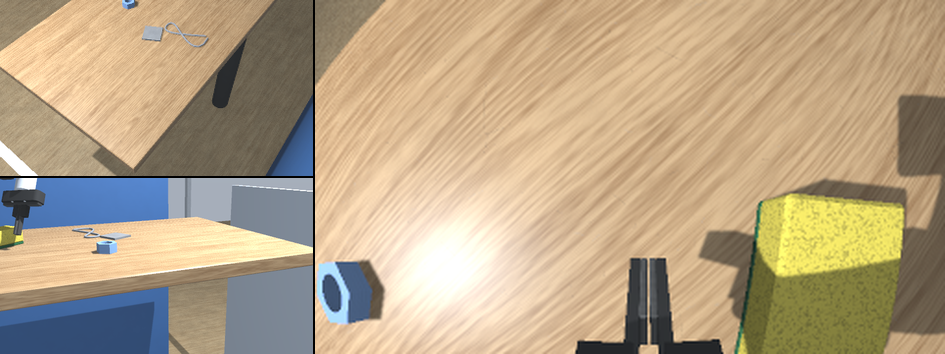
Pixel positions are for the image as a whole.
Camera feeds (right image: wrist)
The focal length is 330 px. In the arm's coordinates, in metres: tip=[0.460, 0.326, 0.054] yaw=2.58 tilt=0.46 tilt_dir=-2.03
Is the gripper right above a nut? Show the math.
Nut: pixel (351, 291)
Going straight down, the gripper lands at: (651, 260)
Gap right in the picture ≈ -0.175 m
Gap up in the picture ≈ -0.038 m
Picture right, in the arm's axes = (cos(yaw), sin(yaw)) = (cos(2.58), sin(2.58)) = (-0.846, 0.533)
Picture up, in the arm's axes = (-sin(yaw), cos(yaw)) = (-0.533, -0.846)
Move = gap right × picture right + gap up × picture up = -0.175 × (-0.846, 0.533) + (-0.038) × (-0.533, -0.846) = (0.168, -0.061) m
Target = tip + move = (0.460, 0.326) + (0.168, -0.061) = (0.628, 0.265) m
Length of the move = √(0.168² + (-0.061)²) = 0.179 m
Lined up (within 0.02 m)? 0.179 ≥ 0.02, so no
